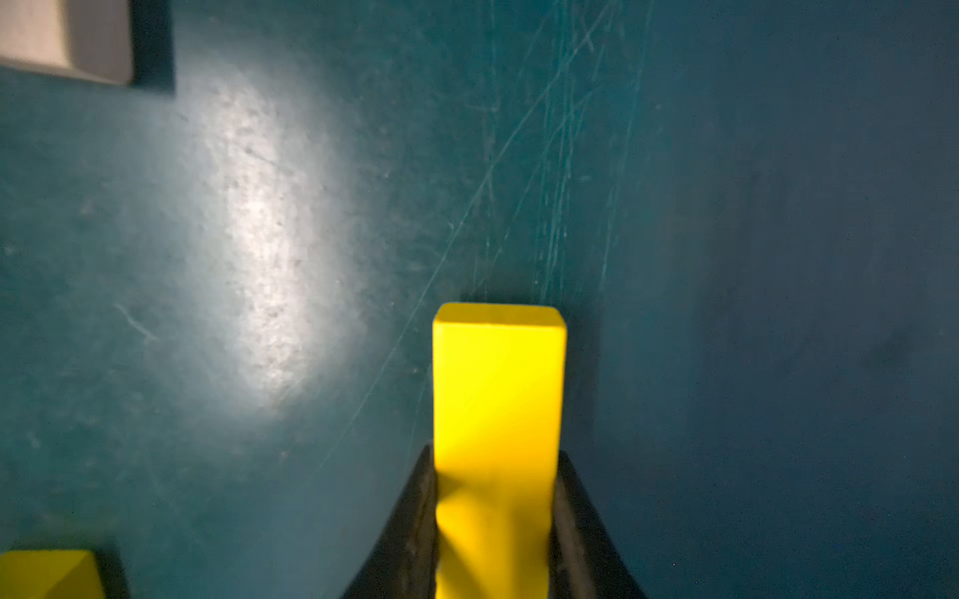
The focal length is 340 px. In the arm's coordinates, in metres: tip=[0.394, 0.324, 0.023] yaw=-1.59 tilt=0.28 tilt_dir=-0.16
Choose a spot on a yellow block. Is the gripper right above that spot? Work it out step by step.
Yellow block: at (498, 372)
Spot straight below the gripper: (480, 480)
Error right in the image ≈ 0.003 m
Error up in the image ≈ 0.035 m
Image right, in the arm's axes = (cos(yaw), sin(yaw)) = (cos(-1.59), sin(-1.59)) = (-0.019, -1.000)
Image up, in the arm's axes = (-sin(yaw), cos(yaw)) = (1.000, -0.019)
Move = error right × image right + error up × image up = 0.003 × (-0.019, -1.000) + 0.035 × (1.000, -0.019) = (0.035, -0.004) m
Target = tip + move = (0.394, 0.324) + (0.035, -0.004) = (0.429, 0.320) m
Length of the move = √(0.035² + (-0.004)²) = 0.035 m
Lined up (within 0.02 m)? 0.035 ≥ 0.02, so no
